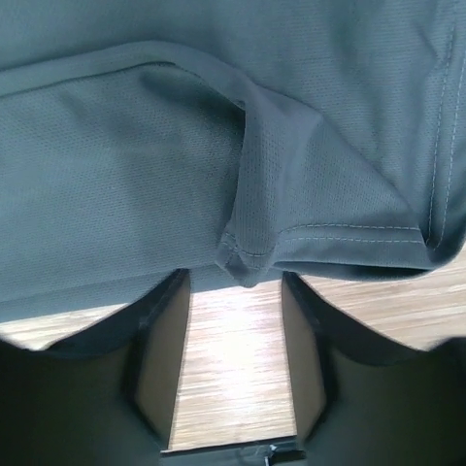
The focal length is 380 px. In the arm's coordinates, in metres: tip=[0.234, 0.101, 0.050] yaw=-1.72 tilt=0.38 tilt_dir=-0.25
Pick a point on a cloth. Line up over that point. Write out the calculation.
Cloth: pixel (118, 143)
Where the gripper would land: (231, 233)
Error right in the picture: about -0.047 m
Error up in the picture: about 0.043 m
Picture right, in the arm's axes = (cos(yaw), sin(yaw)) = (cos(-1.72), sin(-1.72)) = (-0.149, -0.989)
Picture up, in the arm's axes = (-sin(yaw), cos(yaw)) = (0.989, -0.149)
Move = error right * picture right + error up * picture up = -0.047 * (-0.149, -0.989) + 0.043 * (0.989, -0.149) = (0.050, 0.040) m
Target = tip + move = (0.234, 0.101) + (0.050, 0.040) = (0.284, 0.141) m
Length of the move = sqrt(0.050^2 + 0.040^2) = 0.064 m
Lined up before the move (within 0.02 m)? 0.064 >= 0.02, so no
